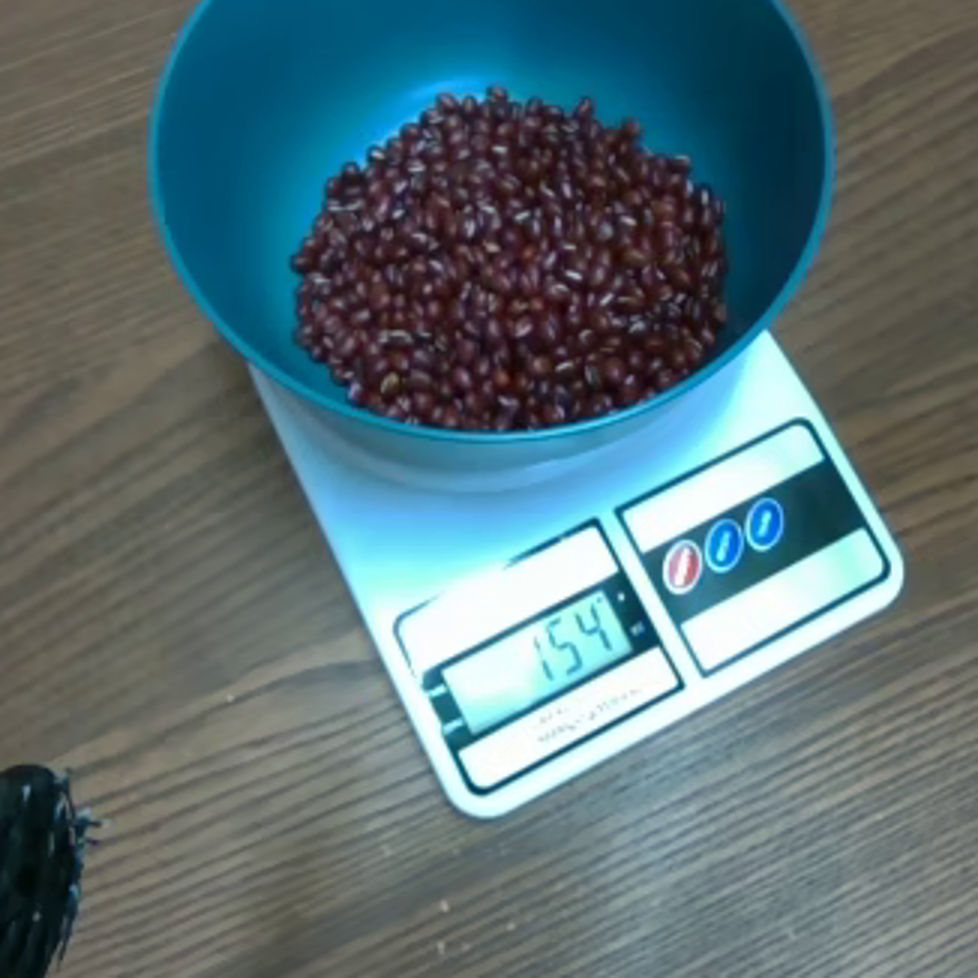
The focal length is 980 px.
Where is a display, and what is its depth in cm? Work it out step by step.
Position in the image: (571, 643)
Edge pixels: (458, 701), (619, 621)
Apparent span = sqrt((619 - 458)**2 + (701 - 621)**2) = 180 px
Real span ~ 5.2 cm
Distance from the camera = focal length * real span / apparent span = 980 * 5.2 / 180 = 28.3 cm
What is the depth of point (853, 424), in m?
0.330
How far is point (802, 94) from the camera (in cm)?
25.1
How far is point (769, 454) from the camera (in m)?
0.302
